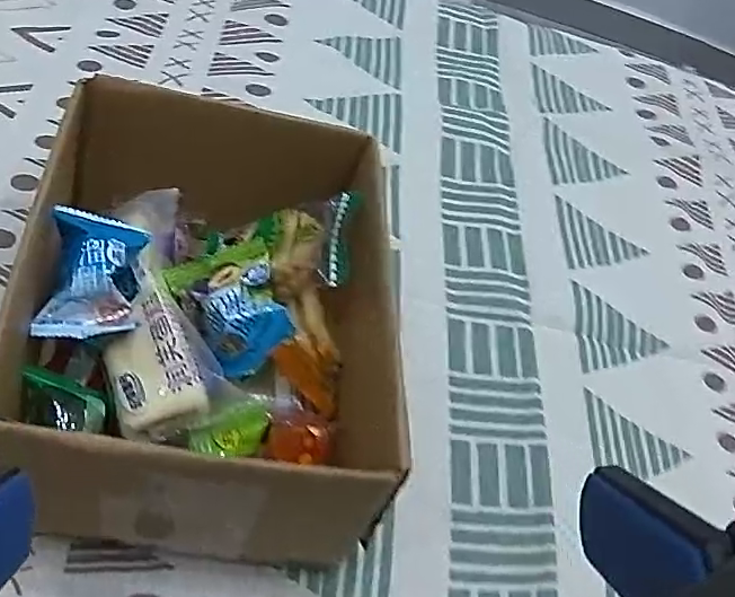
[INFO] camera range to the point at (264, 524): 298 mm
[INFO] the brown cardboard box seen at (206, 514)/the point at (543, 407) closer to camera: the brown cardboard box seen at (206, 514)
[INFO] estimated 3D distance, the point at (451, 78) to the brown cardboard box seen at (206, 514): 438 mm
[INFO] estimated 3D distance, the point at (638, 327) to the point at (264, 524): 304 mm
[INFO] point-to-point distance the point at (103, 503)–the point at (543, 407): 250 mm
